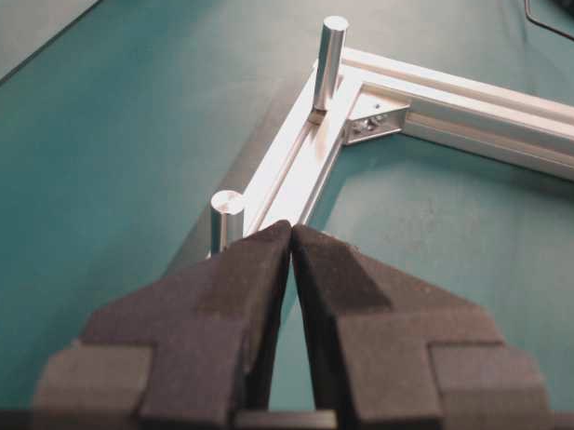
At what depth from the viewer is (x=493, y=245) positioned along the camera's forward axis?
1.027 ft

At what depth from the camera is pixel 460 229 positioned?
319 mm

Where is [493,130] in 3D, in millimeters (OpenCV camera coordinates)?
(122, -50, 351)

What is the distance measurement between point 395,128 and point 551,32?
20.3 cm

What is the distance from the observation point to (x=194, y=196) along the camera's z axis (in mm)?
321

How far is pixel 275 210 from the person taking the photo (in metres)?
0.287

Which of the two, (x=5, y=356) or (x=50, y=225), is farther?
(x=50, y=225)

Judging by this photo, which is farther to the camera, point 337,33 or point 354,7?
point 354,7

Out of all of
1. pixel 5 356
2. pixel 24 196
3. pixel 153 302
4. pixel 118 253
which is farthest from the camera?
pixel 24 196

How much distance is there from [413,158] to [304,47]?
0.433 feet

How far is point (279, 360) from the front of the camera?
257 millimetres

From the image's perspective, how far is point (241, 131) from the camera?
36.1 cm

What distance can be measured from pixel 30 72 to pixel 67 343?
21.3 cm

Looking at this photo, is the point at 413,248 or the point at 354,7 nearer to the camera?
the point at 413,248

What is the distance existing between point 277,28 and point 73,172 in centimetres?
20.0

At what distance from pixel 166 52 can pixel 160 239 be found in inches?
6.77

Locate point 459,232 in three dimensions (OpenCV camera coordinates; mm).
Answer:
(92, 9, 318)

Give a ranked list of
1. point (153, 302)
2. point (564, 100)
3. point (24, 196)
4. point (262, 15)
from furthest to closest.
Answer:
1. point (262, 15)
2. point (564, 100)
3. point (24, 196)
4. point (153, 302)

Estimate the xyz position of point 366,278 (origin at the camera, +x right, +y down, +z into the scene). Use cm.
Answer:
(1.3, 1.0, 9.6)

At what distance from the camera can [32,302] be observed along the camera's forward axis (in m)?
0.268

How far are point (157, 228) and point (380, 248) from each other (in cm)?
11.5

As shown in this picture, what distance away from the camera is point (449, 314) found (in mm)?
79

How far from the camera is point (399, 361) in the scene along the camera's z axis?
0.234ft
